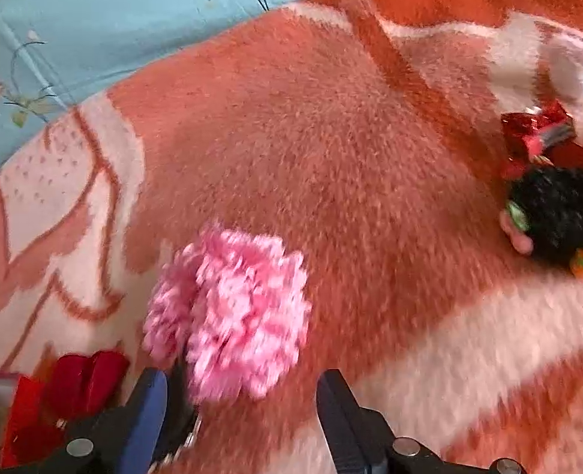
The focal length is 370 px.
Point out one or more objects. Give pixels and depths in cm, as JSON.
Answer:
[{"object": "pink ruffled pom-pom flower", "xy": [230, 308], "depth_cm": 15.7}]

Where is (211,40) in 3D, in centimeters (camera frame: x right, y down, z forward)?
(-7.3, -20.2, 33.3)

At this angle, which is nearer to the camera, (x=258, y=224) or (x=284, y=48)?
(x=258, y=224)

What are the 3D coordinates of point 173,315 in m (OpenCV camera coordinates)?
(-0.060, 0.040, 0.178)

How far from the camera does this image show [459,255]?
0.154 meters

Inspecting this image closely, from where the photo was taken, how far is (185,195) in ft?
0.932

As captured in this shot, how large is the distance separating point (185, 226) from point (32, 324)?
7.61 inches

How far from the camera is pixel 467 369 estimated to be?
12.5cm

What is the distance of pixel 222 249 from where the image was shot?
174mm

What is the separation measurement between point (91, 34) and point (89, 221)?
8.80 inches

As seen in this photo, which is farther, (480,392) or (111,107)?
(111,107)

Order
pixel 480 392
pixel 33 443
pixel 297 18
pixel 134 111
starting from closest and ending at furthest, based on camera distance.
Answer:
pixel 480 392
pixel 33 443
pixel 297 18
pixel 134 111

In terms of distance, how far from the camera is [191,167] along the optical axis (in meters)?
0.298

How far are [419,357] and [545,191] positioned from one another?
92 millimetres

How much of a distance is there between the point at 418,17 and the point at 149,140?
0.289 m

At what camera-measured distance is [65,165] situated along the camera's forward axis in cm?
37.7

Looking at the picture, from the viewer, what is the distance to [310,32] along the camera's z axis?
313mm

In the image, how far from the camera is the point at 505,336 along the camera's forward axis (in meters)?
0.125
